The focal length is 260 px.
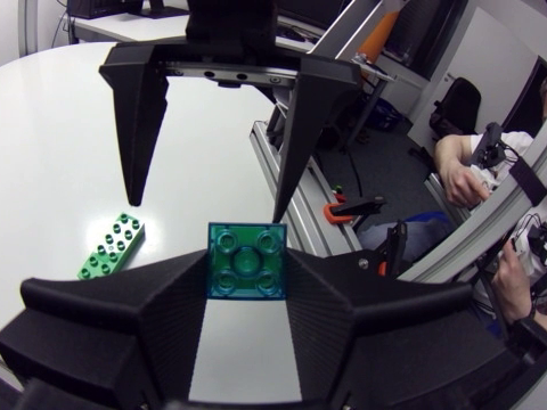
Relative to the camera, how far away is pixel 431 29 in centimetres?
219.2

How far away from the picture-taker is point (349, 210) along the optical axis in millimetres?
338

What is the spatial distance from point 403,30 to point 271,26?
10.749ft

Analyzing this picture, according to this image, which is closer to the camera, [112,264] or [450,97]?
[112,264]

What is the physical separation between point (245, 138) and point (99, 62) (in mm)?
471

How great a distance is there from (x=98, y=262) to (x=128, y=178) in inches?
6.24

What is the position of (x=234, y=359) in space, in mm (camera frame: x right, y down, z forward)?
(-35, 155, 225)

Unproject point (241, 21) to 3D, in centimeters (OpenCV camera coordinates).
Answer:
(-1.5, -9.7, 11.2)

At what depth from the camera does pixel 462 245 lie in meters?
0.160

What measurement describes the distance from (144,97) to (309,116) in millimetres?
86

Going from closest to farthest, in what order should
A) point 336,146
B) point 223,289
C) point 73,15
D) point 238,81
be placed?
point 223,289, point 238,81, point 73,15, point 336,146

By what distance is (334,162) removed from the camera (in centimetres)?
177.0

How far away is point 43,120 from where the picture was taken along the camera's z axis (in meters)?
0.309

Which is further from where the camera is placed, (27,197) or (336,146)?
(336,146)

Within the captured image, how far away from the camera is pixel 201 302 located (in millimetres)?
91

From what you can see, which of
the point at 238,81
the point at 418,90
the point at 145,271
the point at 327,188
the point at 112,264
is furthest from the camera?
the point at 418,90

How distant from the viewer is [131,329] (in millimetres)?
37

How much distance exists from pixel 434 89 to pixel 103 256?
3558 mm

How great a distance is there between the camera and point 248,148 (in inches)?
17.50

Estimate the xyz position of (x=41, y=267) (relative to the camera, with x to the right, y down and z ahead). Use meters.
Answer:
(-0.249, 0.076, 0.192)

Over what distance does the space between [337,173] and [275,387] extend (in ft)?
5.224

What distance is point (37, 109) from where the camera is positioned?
315mm

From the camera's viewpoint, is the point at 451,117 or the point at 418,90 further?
the point at 418,90
